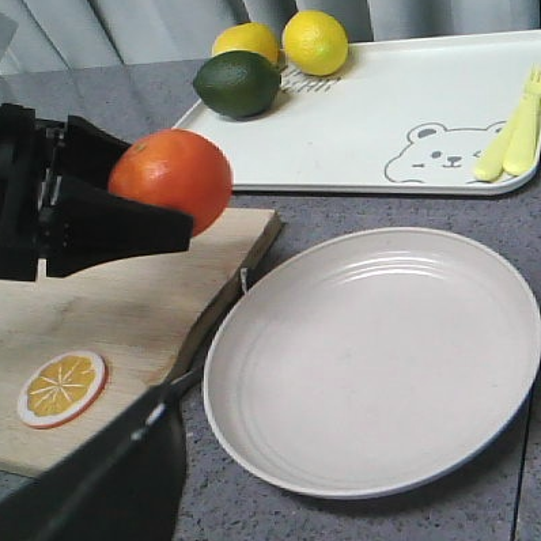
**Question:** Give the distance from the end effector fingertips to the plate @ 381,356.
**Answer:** roughly 288 millimetres

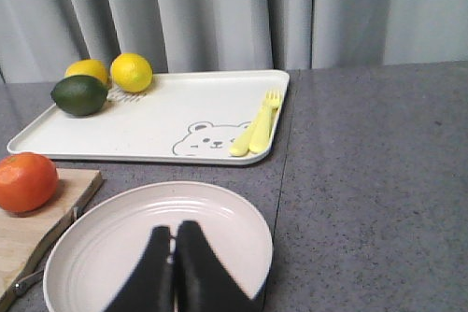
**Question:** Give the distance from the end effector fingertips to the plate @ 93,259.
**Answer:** roughly 338 millimetres

